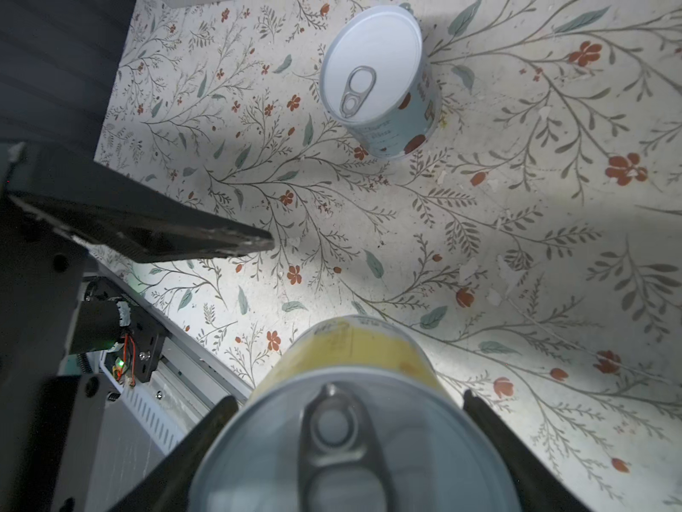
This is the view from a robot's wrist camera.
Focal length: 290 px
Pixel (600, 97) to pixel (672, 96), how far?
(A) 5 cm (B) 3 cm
(B)
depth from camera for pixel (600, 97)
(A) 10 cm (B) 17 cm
(B)
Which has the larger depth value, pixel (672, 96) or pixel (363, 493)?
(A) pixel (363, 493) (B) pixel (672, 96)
(B)
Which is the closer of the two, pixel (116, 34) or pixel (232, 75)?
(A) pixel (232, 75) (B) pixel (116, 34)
(A)
